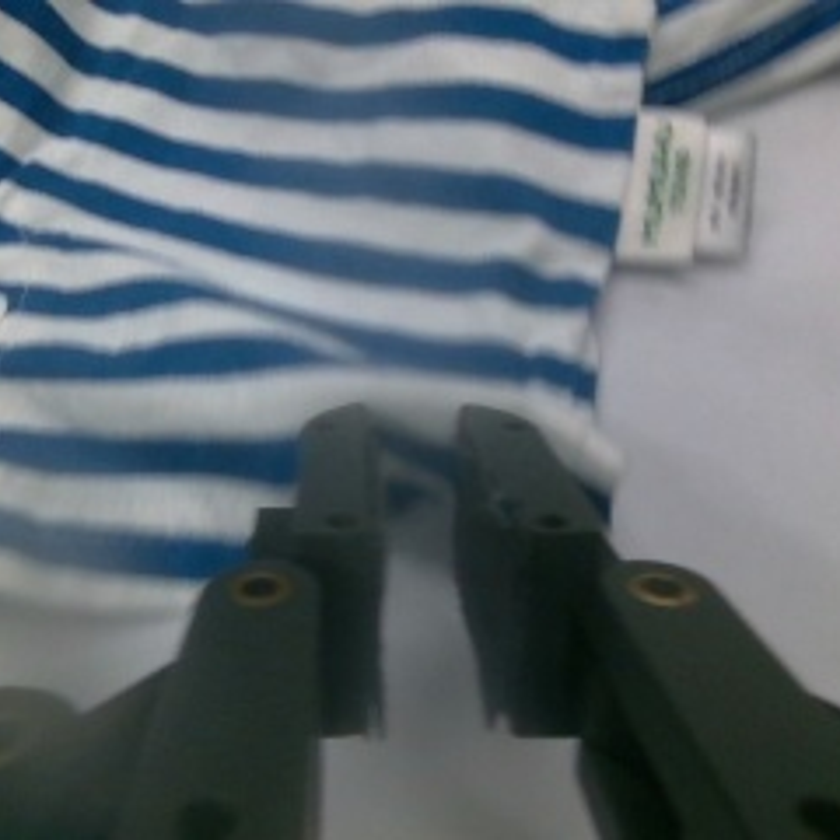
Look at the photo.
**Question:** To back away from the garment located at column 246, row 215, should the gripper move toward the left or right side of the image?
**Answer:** Right.

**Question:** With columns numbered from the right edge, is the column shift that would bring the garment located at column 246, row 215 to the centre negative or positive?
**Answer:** Negative.

